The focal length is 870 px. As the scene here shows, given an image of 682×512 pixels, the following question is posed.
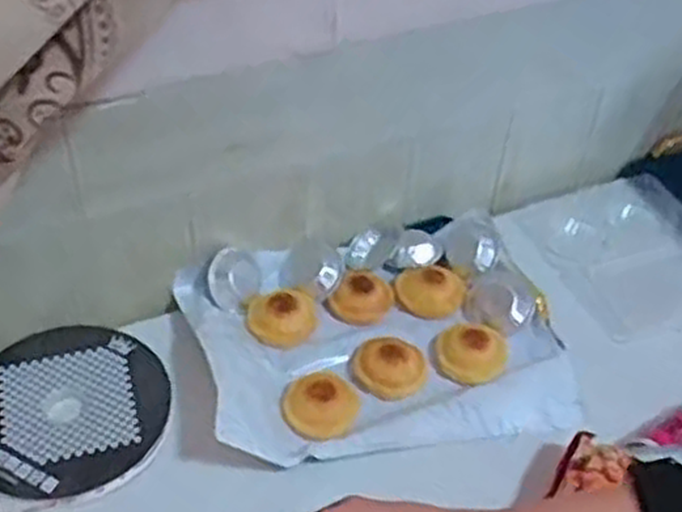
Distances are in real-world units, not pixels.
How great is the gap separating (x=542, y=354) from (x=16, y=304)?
0.482m

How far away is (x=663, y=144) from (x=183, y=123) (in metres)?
0.599

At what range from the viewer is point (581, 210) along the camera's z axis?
3.235 ft

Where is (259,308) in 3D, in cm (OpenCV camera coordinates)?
(-7.7, 5.0, 82.9)

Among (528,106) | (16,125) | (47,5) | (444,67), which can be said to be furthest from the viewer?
(528,106)

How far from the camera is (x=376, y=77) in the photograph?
817 millimetres

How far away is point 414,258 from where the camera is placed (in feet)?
2.927

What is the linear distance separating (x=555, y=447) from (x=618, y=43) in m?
0.440

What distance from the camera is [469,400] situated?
78.1 centimetres

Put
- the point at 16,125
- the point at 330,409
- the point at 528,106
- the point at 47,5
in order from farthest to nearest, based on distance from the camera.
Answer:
the point at 528,106
the point at 330,409
the point at 16,125
the point at 47,5

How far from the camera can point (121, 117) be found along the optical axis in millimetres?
706

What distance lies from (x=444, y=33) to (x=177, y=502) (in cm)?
48.0

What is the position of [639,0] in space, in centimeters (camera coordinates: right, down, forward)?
(30.1, -25.7, 88.0)

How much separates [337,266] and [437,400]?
18.2 centimetres

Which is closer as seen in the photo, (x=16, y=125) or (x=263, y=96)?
(x=16, y=125)

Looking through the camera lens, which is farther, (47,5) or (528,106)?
(528,106)

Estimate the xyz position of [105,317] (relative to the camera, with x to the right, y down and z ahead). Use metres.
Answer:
(-0.224, 0.058, 0.822)

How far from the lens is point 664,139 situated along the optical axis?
1.040 meters

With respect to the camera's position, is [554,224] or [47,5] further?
[554,224]

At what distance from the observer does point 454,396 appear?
2.576 feet

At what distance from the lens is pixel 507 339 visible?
0.826 metres

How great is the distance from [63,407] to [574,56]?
0.616 meters

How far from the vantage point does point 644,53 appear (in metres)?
0.958
